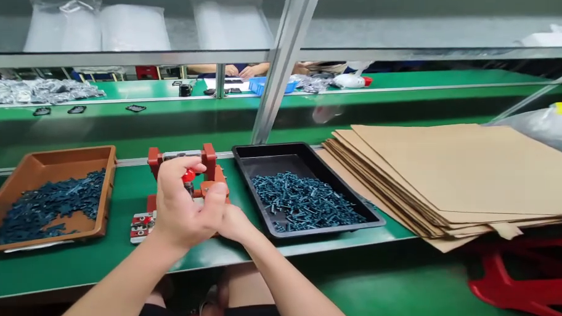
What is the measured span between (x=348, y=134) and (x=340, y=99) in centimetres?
105.4

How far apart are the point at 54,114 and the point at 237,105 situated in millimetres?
958

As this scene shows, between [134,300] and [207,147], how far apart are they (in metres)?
0.295

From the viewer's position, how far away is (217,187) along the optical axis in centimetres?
19.1

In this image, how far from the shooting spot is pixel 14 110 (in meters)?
0.614

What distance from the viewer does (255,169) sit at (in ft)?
2.411

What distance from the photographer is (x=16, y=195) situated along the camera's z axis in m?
0.281

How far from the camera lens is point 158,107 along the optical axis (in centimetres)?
90.6

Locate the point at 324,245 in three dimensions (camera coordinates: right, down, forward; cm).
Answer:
(9.3, 25.9, 46.4)

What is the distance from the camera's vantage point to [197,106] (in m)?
1.082

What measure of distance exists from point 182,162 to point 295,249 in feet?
1.306

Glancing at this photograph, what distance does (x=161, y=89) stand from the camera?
3.128m

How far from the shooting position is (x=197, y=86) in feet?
4.001

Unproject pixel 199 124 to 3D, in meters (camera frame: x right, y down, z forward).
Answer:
(-0.454, -0.267, 1.060)

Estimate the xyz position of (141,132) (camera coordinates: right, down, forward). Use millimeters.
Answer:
(-639, -175, 778)

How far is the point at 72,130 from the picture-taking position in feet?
1.936

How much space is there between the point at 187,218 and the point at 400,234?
543mm
